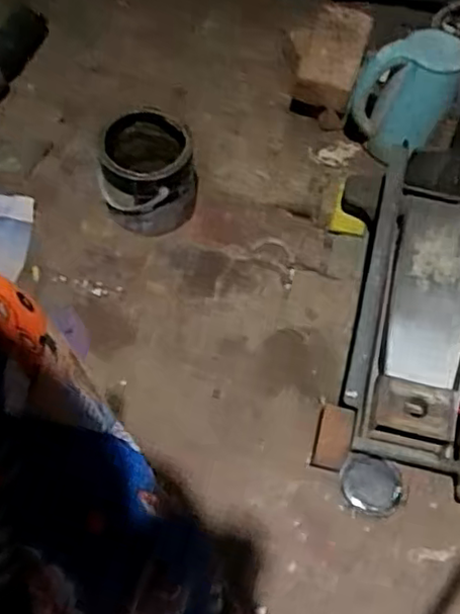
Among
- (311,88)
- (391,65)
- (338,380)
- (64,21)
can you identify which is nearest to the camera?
(338,380)

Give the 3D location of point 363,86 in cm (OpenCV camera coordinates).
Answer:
(24.0, -39.6, 121.9)

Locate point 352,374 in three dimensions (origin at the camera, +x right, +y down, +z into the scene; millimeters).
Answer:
(176, 97, 954)

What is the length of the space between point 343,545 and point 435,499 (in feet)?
0.504

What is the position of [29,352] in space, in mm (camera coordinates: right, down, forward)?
(-66, 15, 221)

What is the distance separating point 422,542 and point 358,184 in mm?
595

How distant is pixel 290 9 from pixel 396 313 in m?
0.777

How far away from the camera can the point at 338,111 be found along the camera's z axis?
50.68 inches

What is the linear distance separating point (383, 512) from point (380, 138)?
670 millimetres

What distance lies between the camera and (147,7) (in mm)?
1515

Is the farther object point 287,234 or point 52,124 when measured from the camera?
point 52,124

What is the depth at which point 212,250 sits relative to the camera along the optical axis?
46.64 inches

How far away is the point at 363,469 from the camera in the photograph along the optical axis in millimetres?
970

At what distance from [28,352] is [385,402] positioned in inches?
31.81

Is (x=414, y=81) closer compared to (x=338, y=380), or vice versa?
(x=338, y=380)

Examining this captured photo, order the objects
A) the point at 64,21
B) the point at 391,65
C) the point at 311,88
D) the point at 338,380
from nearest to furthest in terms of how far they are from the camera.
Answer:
the point at 338,380
the point at 391,65
the point at 311,88
the point at 64,21

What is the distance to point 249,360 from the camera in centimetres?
105.7

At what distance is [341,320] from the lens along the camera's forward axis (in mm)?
1105

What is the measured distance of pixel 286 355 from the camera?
1066 millimetres

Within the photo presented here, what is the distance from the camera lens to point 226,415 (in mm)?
1016

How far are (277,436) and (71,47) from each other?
102.9 cm

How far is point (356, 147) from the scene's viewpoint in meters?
1.283
